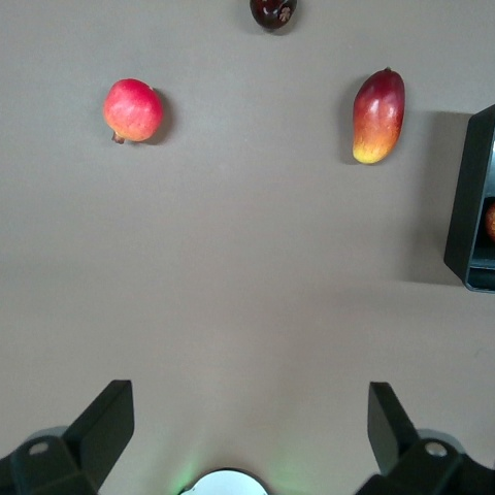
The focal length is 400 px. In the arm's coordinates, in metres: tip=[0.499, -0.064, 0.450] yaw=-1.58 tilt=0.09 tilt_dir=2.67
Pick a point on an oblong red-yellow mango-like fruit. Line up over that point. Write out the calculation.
Oblong red-yellow mango-like fruit: pixel (380, 116)
Going straight down, the gripper lands at: (281, 241)
Gap right in the picture ~ 0.131 m
Gap up in the picture ~ 0.172 m
Picture right, in the arm's axes = (cos(yaw), sin(yaw)) = (cos(-1.58), sin(-1.58)) = (-0.009, -1.000)
Picture up, in the arm's axes = (-sin(yaw), cos(yaw)) = (1.000, -0.009)
Move = gap right * picture right + gap up * picture up = 0.131 * (-0.009, -1.000) + 0.172 * (1.000, -0.009) = (0.171, -0.133) m
Goal = tip + move = (0.499, -0.064) + (0.171, -0.133) = (0.670, -0.197) m
Length of the move = sqrt(0.171**2 + (-0.133)**2) = 0.217 m
Lined up already (within 0.02 m)? 0.217 >= 0.02, so no
